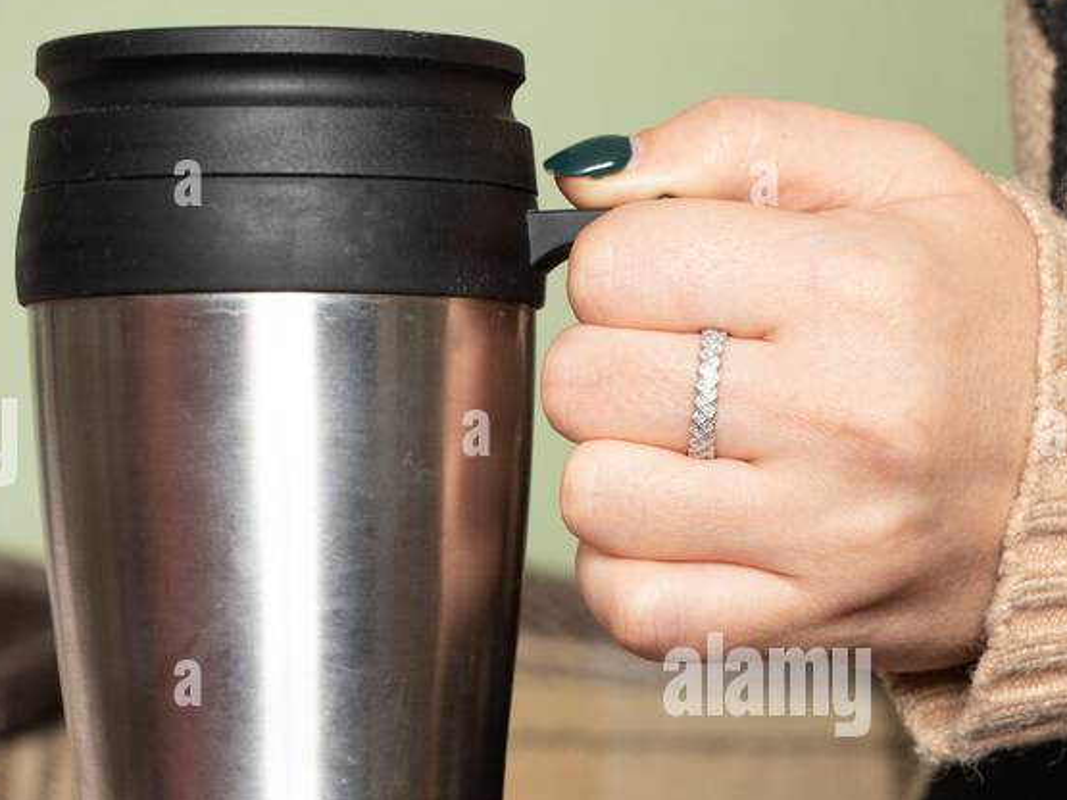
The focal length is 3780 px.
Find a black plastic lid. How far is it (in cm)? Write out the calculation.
Location: (277, 164)
Edges: (27, 164), (533, 170)
Apparent size = √((533 − 27)² + (170 − 164)²) = 506 px
Real size ≈ 8.1 cm
Depth = focal length × real size / apparent size = 3780 × 8.1 / 506 = 60.5 cm
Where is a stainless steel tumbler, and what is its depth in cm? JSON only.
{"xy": [289, 547], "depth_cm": 60.7}
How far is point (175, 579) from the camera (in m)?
0.610
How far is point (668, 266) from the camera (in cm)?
61.1
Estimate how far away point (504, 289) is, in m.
0.619
